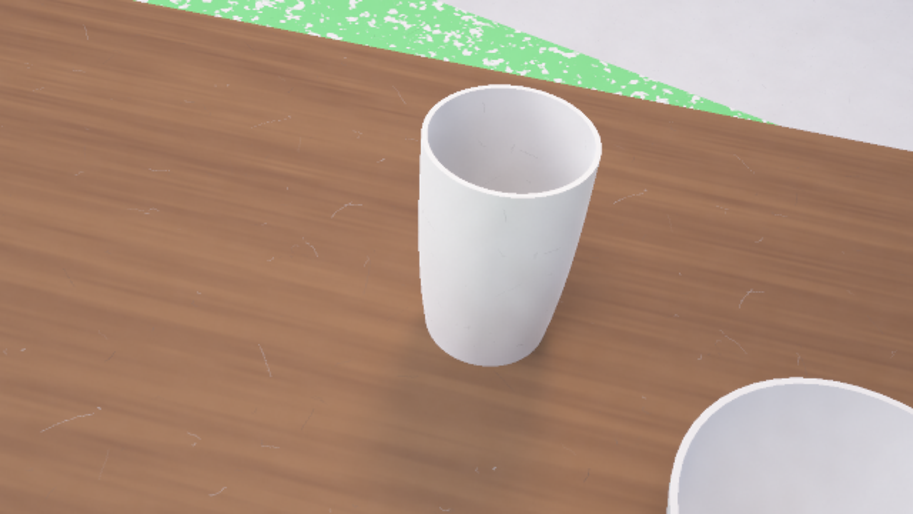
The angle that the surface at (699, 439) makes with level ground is 76°.
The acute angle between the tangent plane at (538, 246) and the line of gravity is 1°.
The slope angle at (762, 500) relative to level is 53°.
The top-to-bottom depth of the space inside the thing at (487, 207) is 82 mm.
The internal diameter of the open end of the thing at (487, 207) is 51 mm.
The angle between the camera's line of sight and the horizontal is 46°.
